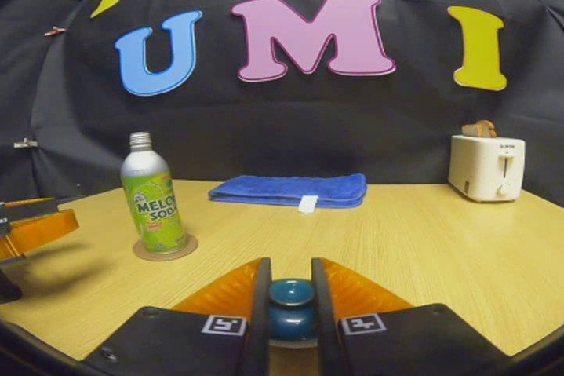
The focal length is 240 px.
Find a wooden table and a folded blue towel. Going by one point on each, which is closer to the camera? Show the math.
Wooden table: pixel (453, 257), depth ≈ 22.3 cm
Folded blue towel: pixel (289, 190), depth ≈ 53.4 cm
Comparison: 22.3 < 53.4
Closer: wooden table
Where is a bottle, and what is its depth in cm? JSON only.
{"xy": [153, 202], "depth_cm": 24.9}
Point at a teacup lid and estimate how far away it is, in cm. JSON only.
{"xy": [292, 312], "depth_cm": 9.7}
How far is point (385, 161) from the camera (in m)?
0.563
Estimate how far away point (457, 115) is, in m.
0.458
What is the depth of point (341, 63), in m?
0.468
